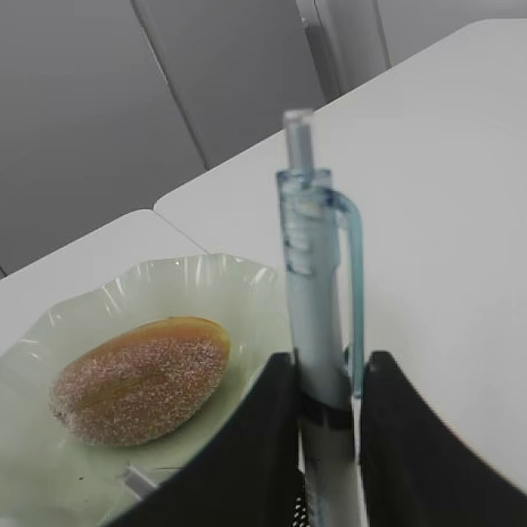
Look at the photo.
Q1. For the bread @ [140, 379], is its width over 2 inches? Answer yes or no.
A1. yes

